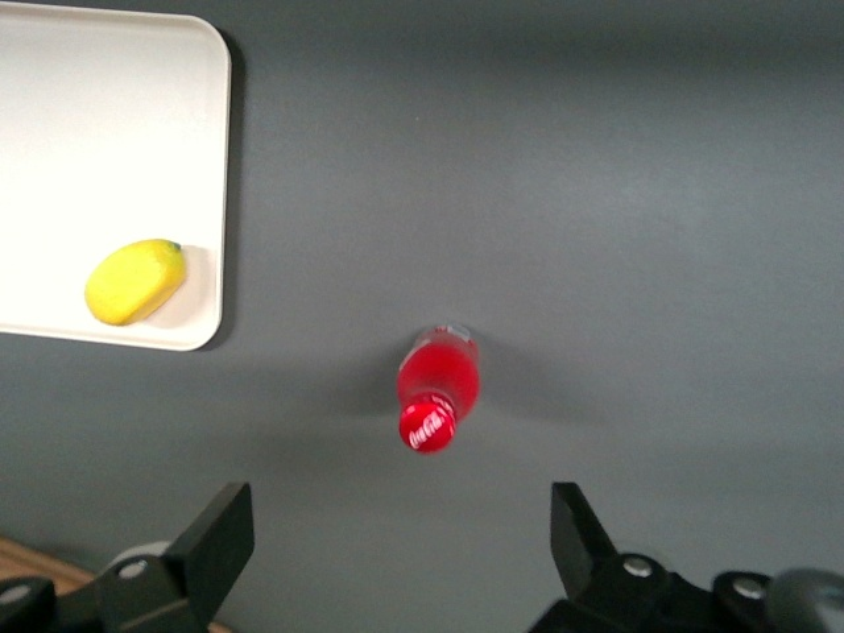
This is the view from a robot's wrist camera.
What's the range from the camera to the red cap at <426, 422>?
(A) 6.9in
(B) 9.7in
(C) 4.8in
B

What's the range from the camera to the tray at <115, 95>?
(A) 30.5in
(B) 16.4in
B

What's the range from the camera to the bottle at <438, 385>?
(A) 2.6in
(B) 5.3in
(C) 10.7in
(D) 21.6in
C

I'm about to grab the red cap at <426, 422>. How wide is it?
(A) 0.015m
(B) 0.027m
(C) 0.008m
B

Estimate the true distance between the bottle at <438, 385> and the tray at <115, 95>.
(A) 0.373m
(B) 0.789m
A

